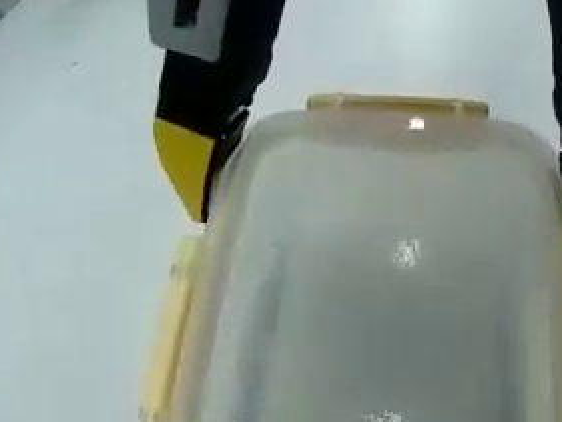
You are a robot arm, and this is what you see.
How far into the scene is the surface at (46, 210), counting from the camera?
about 270 mm
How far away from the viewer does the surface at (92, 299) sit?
about 212 mm
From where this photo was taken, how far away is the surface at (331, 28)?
about 310 mm
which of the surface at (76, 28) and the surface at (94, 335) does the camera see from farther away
the surface at (76, 28)
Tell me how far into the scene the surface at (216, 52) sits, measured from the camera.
about 99 mm
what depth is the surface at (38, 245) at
about 252 mm
